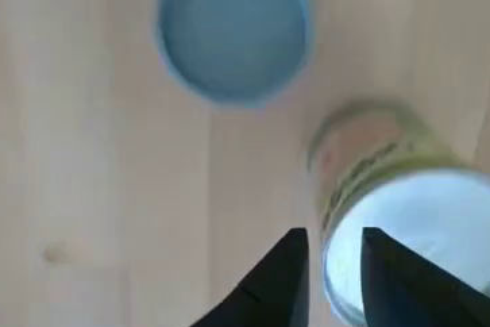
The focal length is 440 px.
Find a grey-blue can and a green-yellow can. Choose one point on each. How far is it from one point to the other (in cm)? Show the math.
Grey-blue can: at (234, 23), depth ≈ 18.3 cm
Green-yellow can: at (423, 227), depth ≈ 14.5 cm
Offset across the image ≈ 10.6 cm
Depth offset = 18.3 − 14.5 = 3.8 cm
Straight-line distance = √(offset across the image² + depth offset²) = √(10.6² + 3.8²) = 11.3 cm
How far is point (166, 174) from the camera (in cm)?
23.5
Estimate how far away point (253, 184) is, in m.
0.237
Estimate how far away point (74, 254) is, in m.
0.253
